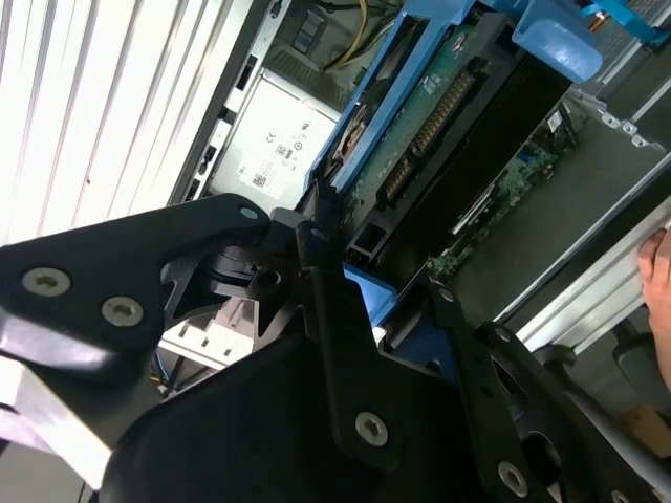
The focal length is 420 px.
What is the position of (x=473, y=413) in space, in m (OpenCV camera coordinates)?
(0.027, 0.031, 0.079)

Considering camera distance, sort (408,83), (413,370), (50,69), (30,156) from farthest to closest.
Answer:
(30,156)
(50,69)
(408,83)
(413,370)

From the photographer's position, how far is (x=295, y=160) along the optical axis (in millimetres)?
351

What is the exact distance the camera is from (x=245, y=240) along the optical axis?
0.10 m

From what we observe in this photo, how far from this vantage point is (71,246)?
7.4cm

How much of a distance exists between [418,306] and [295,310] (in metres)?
0.05

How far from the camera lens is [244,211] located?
11.0 cm

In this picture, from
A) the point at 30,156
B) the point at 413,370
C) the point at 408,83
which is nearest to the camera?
the point at 413,370

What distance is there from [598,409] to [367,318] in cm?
70.1

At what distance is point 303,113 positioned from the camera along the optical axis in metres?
0.33

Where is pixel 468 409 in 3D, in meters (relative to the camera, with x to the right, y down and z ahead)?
(0.026, 0.031, 0.080)

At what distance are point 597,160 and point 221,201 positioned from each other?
43.3 centimetres

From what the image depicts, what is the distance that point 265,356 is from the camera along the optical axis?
0.08m

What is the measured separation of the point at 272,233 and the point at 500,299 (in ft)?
1.25

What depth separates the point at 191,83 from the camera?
0.47m

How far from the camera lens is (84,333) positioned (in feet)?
0.20

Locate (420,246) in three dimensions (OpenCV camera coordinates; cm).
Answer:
(2.7, -0.1, 12.8)

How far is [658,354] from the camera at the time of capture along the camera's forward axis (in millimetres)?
673

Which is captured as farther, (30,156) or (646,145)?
(30,156)

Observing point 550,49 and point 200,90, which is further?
point 200,90

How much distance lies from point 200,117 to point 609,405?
2413mm

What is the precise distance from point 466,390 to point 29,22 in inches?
22.57
